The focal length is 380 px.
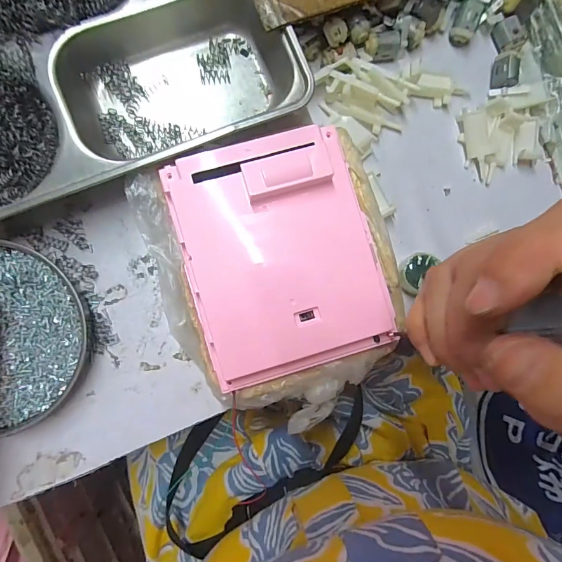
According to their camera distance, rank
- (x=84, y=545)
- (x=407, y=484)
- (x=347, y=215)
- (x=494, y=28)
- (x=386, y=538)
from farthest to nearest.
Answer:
(x=84, y=545), (x=494, y=28), (x=407, y=484), (x=347, y=215), (x=386, y=538)

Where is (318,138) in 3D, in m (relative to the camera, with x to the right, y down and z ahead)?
(0.026, -0.097, 0.259)

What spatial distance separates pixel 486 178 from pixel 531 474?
487 mm

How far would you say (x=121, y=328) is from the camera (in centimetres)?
29.6

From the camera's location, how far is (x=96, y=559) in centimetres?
68.4

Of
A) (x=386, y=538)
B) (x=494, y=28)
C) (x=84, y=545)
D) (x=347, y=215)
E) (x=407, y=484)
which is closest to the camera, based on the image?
(x=386, y=538)

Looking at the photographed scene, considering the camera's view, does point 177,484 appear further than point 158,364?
Yes

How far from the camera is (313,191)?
0.26 meters

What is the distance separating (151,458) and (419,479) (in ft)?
0.81

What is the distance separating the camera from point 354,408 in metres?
0.32

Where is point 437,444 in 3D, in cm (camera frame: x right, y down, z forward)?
(15.2, 15.8, 36.6)

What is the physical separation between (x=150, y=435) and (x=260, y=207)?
0.643ft

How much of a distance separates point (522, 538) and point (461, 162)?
27.1 centimetres

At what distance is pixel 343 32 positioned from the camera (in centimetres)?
29.1

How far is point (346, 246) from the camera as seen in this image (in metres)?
0.26

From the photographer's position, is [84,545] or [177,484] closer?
[177,484]

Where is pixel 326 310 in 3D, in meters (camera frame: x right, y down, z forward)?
(0.031, 0.020, 0.254)

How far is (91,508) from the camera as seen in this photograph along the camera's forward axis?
700 millimetres

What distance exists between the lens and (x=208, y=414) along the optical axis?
0.976 ft

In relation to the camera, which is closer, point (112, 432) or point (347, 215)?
point (347, 215)

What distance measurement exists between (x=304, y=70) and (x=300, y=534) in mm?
321

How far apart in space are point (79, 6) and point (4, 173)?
0.417ft

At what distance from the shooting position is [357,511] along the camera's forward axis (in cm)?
26.4
